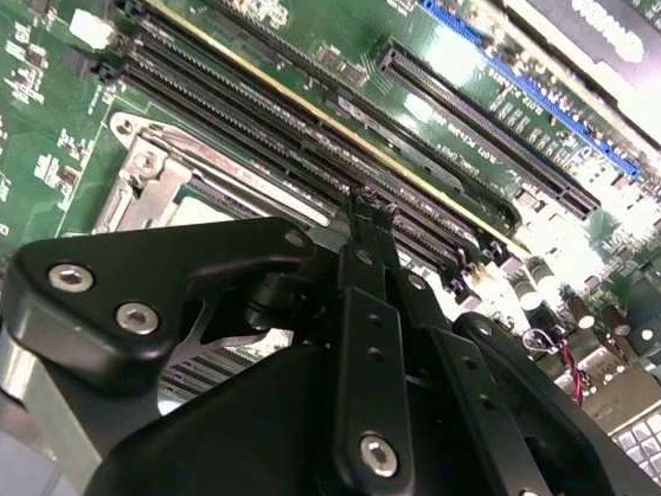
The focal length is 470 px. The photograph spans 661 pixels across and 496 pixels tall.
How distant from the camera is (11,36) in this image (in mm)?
143

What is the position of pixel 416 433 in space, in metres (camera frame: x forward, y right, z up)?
(0.081, 0.015, -0.032)

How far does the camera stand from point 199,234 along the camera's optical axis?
0.323 feet

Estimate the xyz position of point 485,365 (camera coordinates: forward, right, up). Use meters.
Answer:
(0.095, 0.031, -0.024)

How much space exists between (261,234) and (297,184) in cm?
5.7

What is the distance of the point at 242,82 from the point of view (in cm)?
14.6

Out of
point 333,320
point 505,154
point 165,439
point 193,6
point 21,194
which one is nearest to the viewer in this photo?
point 165,439

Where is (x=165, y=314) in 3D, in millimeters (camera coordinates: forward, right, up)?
(76, -27, -11)

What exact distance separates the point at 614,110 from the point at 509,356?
5.9 centimetres

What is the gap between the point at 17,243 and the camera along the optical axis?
7.24 inches

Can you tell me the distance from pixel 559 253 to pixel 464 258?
0.128ft

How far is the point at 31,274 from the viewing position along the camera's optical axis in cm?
7.0

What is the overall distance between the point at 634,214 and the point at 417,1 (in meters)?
0.11

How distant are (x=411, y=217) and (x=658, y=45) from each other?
0.10m

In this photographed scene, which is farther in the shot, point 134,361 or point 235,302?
point 235,302

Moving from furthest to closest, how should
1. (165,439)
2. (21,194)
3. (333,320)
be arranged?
(21,194)
(333,320)
(165,439)

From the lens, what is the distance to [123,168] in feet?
0.52

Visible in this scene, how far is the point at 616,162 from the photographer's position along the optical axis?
148 millimetres

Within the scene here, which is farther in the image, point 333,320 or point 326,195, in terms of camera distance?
point 326,195

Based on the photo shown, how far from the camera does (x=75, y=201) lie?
173 millimetres

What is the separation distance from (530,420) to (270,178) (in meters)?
0.11

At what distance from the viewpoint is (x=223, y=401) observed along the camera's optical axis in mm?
70

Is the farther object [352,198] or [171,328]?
[352,198]
